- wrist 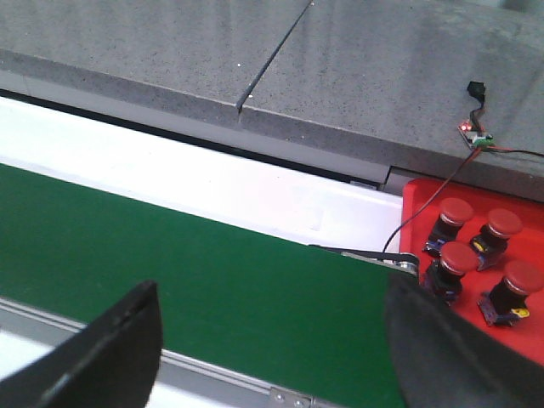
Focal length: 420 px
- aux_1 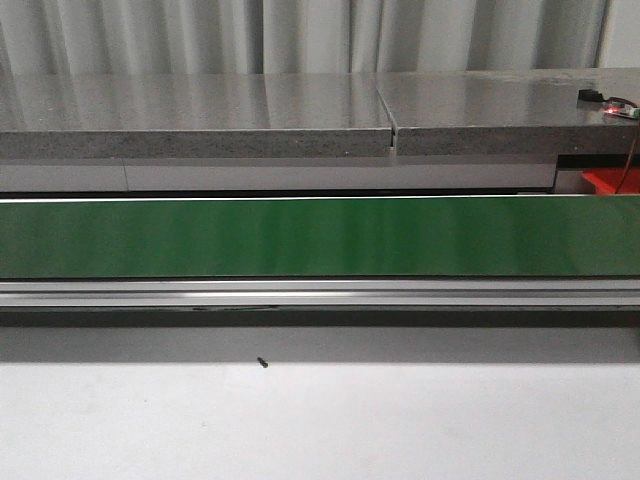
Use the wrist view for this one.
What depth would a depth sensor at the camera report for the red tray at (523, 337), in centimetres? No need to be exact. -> ~45 cm.
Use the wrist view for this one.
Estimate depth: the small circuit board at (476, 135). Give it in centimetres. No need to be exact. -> ~54 cm.
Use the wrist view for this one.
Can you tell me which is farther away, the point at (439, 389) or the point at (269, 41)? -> The point at (269, 41).
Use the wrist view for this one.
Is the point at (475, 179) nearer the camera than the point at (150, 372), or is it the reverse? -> The point at (150, 372).
